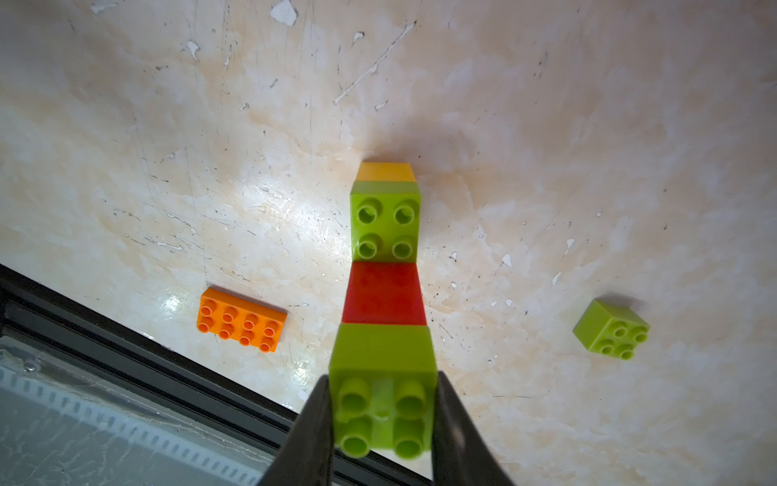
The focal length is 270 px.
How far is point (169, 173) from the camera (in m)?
0.178
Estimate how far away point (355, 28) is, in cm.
14.7
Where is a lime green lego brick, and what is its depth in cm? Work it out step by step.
Location: (381, 363)
Edge pixels: (330, 389), (435, 392)
Span in the image = sqrt((435 - 330)^2 + (392 - 389)^2) = 105 px
Physical span ≈ 3.1 cm
Distance from the camera = focal length * physical span / span in the image = 270 * 3.1 / 105 = 8.0 cm
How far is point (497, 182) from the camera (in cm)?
17.7
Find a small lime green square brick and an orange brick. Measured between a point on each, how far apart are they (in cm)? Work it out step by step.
Small lime green square brick: pixel (611, 329), depth ≈ 19.5 cm
Orange brick: pixel (236, 319), depth ≈ 21.0 cm
Gap in the image plane ≈ 27.7 cm
Depth gap = 21.0 - 19.5 = 1.5 cm
Straight-line distance = sqrt(gap in the image plane^2 + depth gap^2) = sqrt(27.7^2 + 1.5^2) = 27.7 cm
